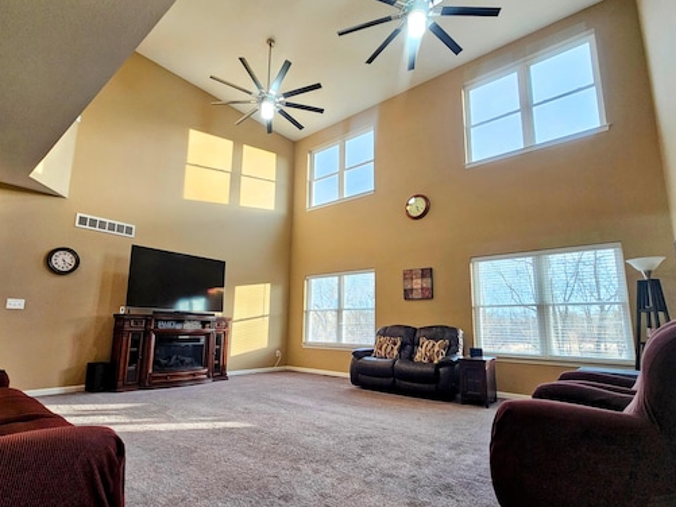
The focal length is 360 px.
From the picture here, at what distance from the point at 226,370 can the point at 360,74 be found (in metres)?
5.70

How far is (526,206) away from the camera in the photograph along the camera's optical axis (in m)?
5.29

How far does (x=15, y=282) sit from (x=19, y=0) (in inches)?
151

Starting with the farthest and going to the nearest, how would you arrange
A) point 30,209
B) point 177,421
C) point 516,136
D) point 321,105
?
point 321,105 → point 516,136 → point 30,209 → point 177,421

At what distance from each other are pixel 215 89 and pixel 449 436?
7.00m

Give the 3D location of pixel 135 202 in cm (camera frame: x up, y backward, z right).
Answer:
(81, -587, -334)

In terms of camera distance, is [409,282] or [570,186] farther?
[409,282]

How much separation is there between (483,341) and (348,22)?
504 cm

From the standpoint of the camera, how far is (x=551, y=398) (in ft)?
7.02

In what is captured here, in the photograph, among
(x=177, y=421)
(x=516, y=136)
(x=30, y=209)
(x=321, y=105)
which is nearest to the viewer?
(x=177, y=421)

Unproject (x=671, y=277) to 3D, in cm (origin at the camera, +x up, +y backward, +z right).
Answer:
(-28, -425, 373)

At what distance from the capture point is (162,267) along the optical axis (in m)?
5.69

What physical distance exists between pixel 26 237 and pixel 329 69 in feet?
17.3

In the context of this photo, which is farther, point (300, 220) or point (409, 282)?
point (300, 220)

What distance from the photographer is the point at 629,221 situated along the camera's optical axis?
4570 mm

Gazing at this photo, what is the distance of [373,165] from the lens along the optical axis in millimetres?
7276

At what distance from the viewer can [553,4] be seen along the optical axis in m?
5.28

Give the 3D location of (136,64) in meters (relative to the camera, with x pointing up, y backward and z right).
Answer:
(3.17, -6.16, -3.41)

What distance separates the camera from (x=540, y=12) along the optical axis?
540 centimetres

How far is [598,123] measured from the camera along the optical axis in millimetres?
5026

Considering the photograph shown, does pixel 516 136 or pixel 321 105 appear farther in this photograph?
pixel 321 105

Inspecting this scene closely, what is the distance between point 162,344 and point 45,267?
6.21 ft

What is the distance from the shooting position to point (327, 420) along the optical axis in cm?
355
